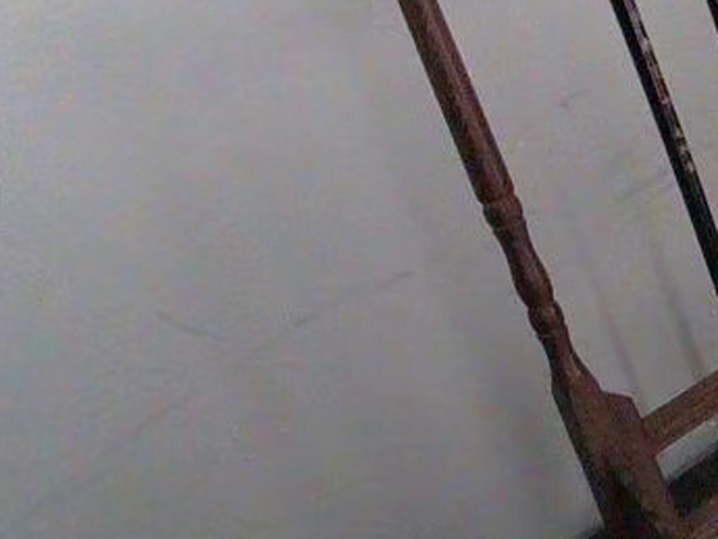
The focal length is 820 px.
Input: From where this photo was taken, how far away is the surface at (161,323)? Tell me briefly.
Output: The surface at (161,323) sits about 38cm away.
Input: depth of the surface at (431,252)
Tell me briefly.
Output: The camera is 39cm from the surface at (431,252).
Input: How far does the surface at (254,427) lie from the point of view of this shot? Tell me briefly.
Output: Approximately 40cm.
